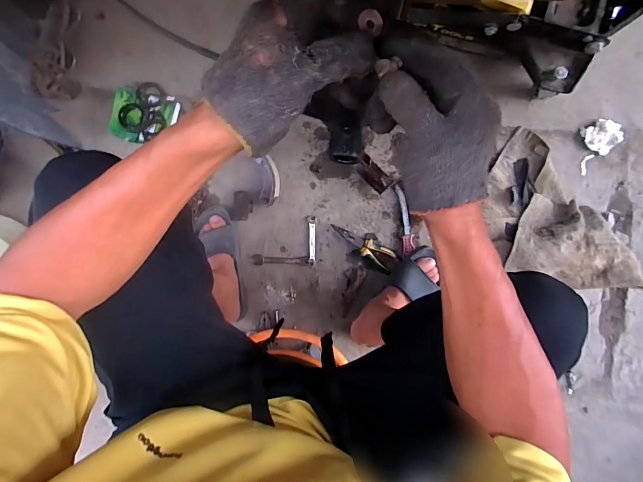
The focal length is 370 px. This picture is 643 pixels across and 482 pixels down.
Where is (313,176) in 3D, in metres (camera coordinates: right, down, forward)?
(-0.021, -0.154, 0.870)

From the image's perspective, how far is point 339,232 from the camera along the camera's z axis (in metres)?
0.86

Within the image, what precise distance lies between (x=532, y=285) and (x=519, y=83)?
0.62 meters

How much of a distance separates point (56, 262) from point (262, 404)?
0.936 feet

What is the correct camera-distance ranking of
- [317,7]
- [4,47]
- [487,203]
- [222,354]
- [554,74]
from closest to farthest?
[317,7]
[4,47]
[222,354]
[554,74]
[487,203]

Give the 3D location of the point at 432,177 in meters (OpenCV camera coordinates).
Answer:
(0.086, -0.050, 0.286)

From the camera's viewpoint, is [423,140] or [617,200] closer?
[423,140]

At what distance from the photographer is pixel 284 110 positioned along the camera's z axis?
271 millimetres

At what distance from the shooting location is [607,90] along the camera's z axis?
2.738 feet

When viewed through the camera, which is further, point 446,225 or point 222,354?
point 222,354

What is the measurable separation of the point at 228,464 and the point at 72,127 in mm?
894

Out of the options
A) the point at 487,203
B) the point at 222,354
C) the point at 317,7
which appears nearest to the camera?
the point at 317,7

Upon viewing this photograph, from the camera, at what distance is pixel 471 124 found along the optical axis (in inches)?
10.95

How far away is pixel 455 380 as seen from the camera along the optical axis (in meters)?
0.38

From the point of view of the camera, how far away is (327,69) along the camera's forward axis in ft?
0.87

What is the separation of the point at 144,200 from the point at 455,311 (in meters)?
0.30

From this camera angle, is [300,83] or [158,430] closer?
[300,83]

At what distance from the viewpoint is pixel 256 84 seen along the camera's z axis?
0.849 ft

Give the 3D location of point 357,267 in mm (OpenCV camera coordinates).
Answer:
(85, 62, 866)

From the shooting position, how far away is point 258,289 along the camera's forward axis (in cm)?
88.0

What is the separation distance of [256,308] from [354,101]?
0.66 meters

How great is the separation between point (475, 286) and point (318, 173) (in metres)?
0.60

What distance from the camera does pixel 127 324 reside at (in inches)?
16.95
